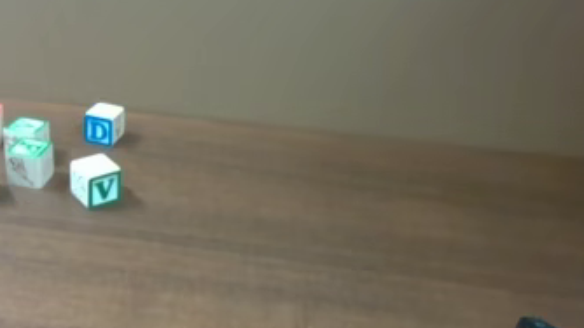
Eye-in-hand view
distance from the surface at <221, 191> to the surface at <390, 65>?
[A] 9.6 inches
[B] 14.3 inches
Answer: A
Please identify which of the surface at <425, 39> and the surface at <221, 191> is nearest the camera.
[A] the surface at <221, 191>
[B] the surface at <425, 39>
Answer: A
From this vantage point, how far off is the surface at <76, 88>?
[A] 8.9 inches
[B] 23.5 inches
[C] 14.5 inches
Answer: B
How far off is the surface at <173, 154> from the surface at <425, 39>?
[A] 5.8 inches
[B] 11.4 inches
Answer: B
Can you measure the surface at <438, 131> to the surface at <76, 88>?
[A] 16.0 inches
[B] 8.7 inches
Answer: A
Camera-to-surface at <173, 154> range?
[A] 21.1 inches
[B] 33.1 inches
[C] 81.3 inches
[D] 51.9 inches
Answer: A
